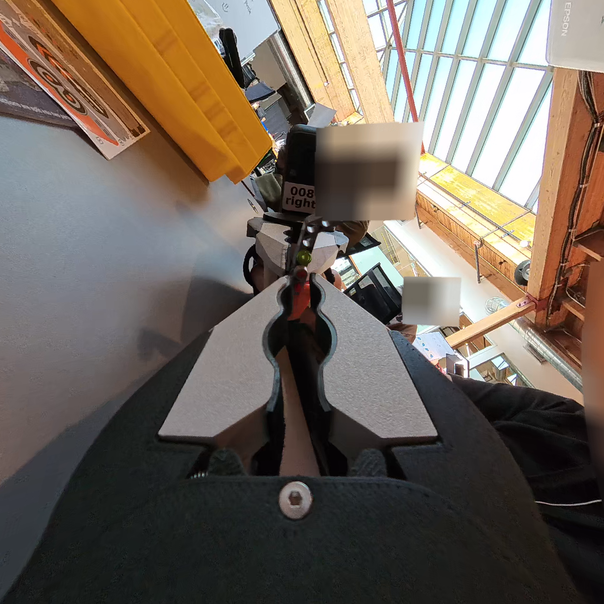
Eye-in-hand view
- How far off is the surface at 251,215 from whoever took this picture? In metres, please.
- 0.53 m from the camera.
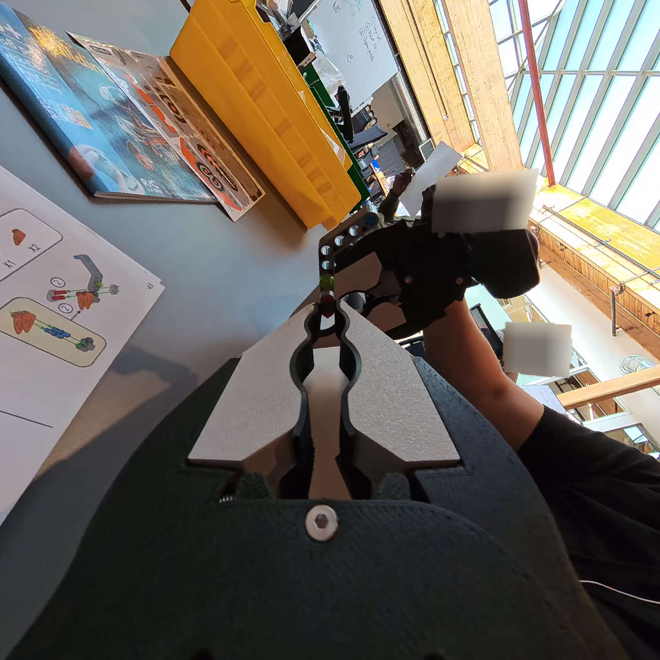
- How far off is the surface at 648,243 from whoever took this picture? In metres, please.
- 4.37 m from the camera.
